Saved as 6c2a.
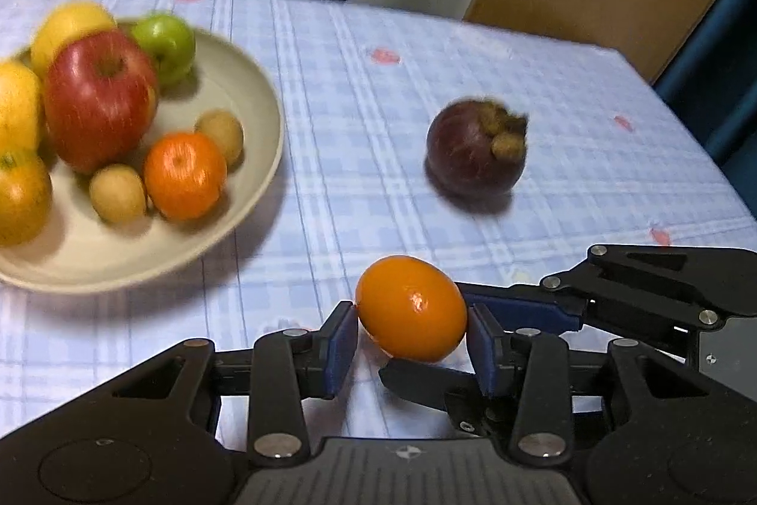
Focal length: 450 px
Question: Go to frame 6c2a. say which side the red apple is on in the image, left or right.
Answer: Left

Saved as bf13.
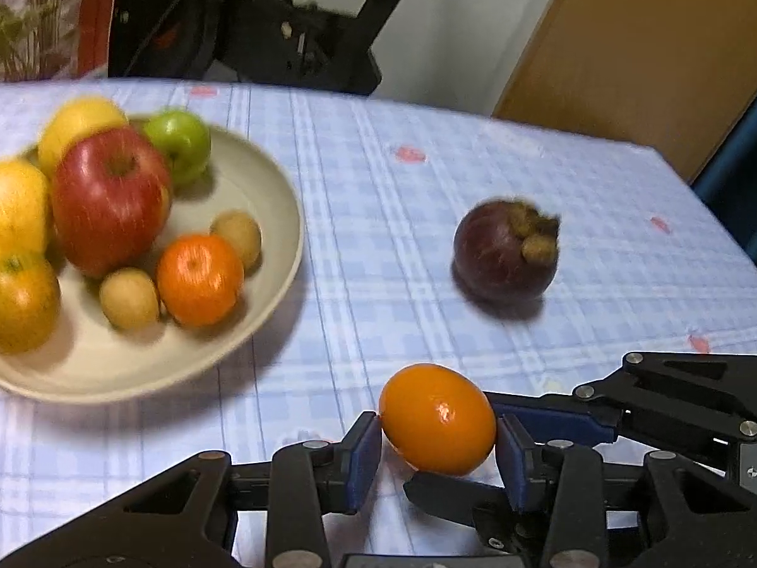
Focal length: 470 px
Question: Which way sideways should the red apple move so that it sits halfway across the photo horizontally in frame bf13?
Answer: Right

